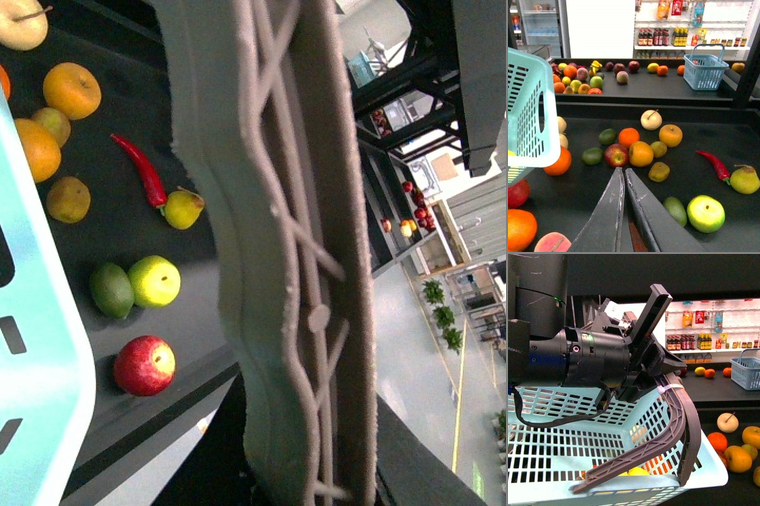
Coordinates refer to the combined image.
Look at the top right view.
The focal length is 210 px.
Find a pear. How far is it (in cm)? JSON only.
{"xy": [744, 179], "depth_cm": 58.5}
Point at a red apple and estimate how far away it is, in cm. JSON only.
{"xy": [616, 155], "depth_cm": 68.7}
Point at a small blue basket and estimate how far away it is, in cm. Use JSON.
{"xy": [705, 72], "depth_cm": 120.5}
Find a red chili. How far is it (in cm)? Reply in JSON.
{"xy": [718, 167], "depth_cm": 67.0}
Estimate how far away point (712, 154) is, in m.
0.731
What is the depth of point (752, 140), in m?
0.824
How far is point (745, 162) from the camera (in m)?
0.719
